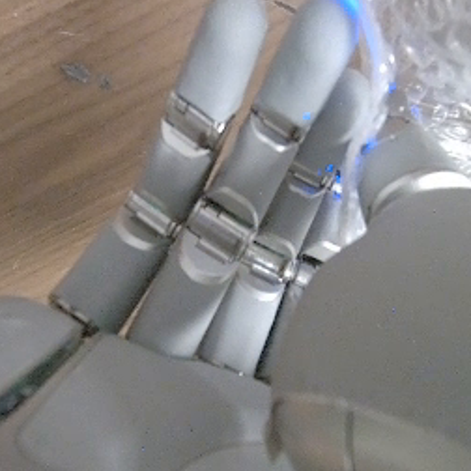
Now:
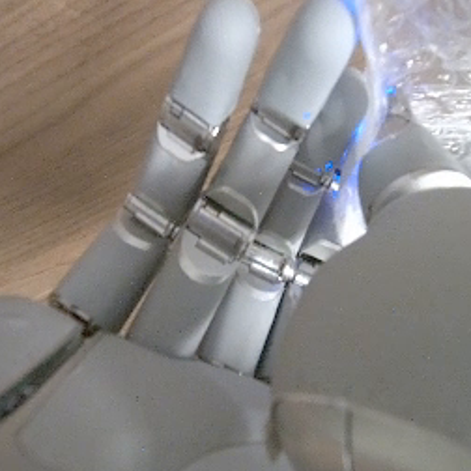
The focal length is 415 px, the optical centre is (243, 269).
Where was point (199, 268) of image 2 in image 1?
moved
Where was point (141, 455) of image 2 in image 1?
moved
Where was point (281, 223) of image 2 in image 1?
moved
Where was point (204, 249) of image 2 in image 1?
moved
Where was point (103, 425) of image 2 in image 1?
moved
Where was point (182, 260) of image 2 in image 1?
moved
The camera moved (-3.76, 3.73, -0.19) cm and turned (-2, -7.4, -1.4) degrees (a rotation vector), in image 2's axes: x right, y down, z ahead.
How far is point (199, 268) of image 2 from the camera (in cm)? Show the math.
Same point in image 1: it moved, so can't triangulate
Depth by eye ≈ 9.9 cm
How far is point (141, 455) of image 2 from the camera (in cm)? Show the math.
Same point in image 1: it moved, so can't triangulate
Depth by eye ≈ 6.1 cm
